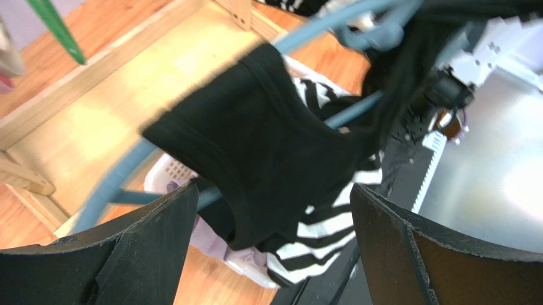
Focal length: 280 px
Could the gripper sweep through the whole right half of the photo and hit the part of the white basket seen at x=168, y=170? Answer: no
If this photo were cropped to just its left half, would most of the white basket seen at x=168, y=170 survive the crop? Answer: yes
